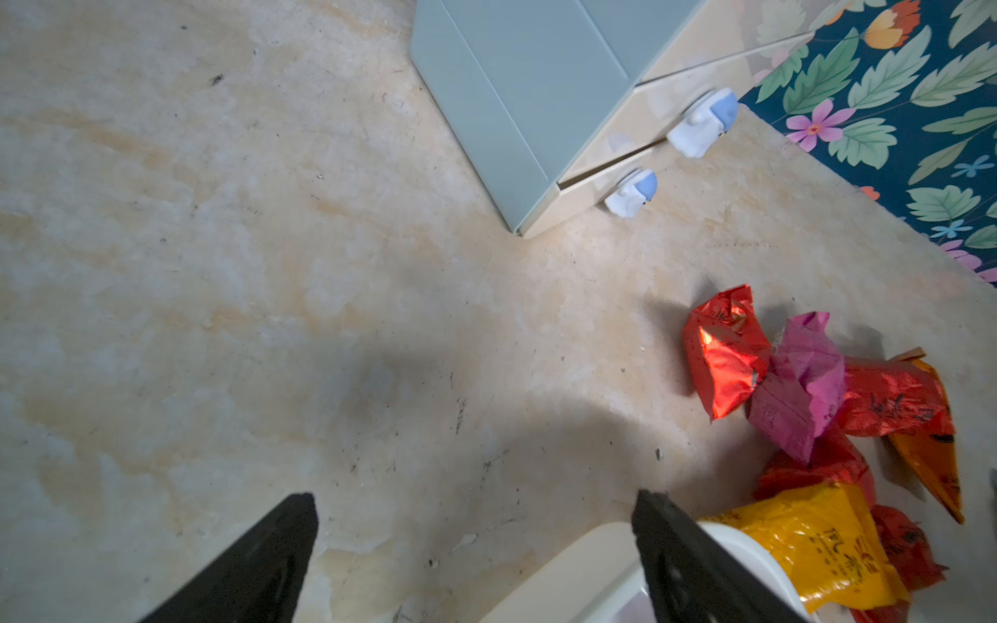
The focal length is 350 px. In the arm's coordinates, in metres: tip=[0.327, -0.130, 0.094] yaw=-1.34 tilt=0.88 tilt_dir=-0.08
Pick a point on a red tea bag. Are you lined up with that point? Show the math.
Red tea bag: at (728, 349)
Spot straight below the gripper: (427, 485)
Offset right in the image ≈ 0.167 m
Offset up in the image ≈ 0.067 m
Image right, in the arm's axes = (cos(yaw), sin(yaw)) = (cos(-1.34), sin(-1.34)) = (0.229, -0.973)
Image up, in the arm's axes = (-sin(yaw), cos(yaw)) = (0.973, 0.229)
Move = offset right × image right + offset up × image up = 0.167 × (0.229, -0.973) + 0.067 × (0.973, 0.229) = (0.103, -0.147) m
Target = tip + move = (0.327, -0.130) + (0.103, -0.147) = (0.430, -0.277) m
Length of the move = √(0.103² + (-0.147)²) = 0.179 m
Lined up (within 0.02 m)? 0.179 ≥ 0.02, so no
